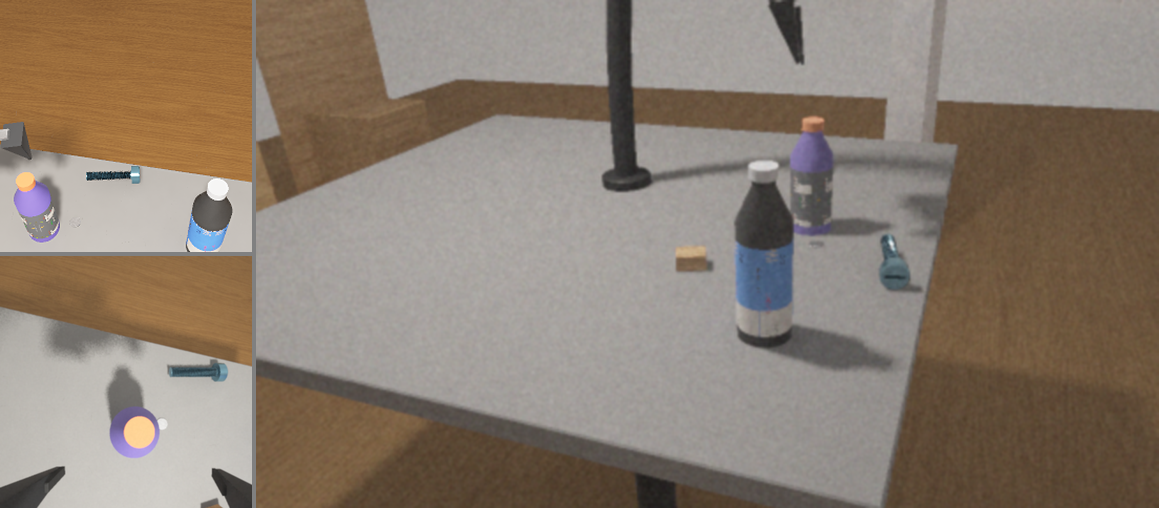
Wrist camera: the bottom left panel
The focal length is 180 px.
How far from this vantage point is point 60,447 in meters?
0.330

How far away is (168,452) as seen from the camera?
33.2 centimetres

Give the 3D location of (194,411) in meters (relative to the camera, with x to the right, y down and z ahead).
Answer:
(0.137, 0.059, 0.353)

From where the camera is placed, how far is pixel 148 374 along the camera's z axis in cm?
36.8

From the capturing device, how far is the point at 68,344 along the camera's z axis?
37.7 cm

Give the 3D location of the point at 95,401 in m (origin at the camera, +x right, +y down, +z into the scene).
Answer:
(-0.054, 0.036, 0.352)

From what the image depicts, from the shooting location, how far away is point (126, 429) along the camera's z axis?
0.179 metres

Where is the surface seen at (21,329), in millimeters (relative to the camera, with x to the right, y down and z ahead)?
(-195, -100, 381)

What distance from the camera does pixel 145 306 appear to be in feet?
4.508

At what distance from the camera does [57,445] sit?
1.085 ft

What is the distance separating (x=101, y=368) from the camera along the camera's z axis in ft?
1.207

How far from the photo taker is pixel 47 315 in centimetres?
131.9

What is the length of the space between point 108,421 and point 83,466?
8.4 cm
